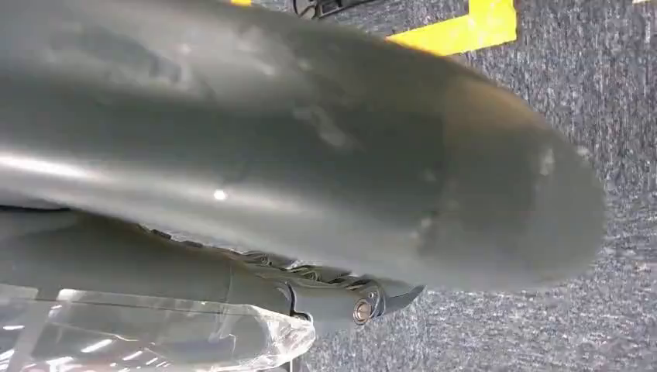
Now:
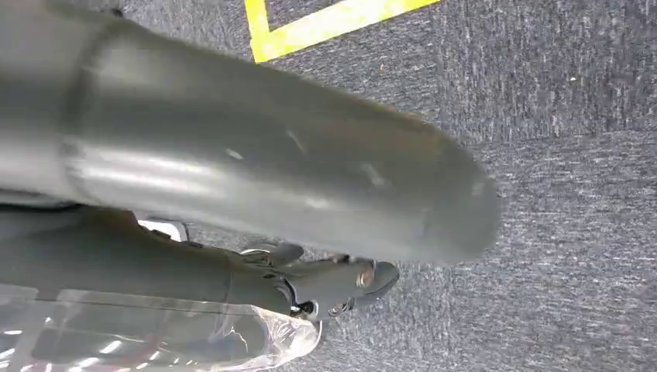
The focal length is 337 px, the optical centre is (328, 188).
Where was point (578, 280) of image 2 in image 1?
[548, 335]
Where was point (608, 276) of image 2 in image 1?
[576, 332]
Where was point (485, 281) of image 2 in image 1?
[458, 332]
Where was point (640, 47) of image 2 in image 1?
[596, 119]
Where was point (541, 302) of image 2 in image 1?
[513, 356]
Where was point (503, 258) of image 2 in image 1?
[476, 309]
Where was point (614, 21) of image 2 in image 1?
[574, 94]
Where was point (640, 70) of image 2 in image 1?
[597, 139]
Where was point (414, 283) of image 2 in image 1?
[388, 331]
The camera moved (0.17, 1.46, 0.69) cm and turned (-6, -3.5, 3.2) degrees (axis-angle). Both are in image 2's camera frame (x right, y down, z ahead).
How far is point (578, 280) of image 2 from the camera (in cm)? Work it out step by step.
In image 1: (548, 335)
Lens distortion: small
With the camera's turn undone = (548, 335) rotated by (6, 3.5, -3.2) degrees = (576, 287)
Parallax in y = 287 − 280 = 7 px, too small to triangulate
Estimated depth ≈ 55.9 cm
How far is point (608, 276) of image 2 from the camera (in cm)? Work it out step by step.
In image 1: (576, 332)
Lens distortion: small
With the camera's turn undone = (576, 332) rotated by (6, 3.5, -3.2) degrees = (606, 283)
Parallax in y = 283 − 276 = 7 px, too small to triangulate
Estimated depth ≈ 53.7 cm
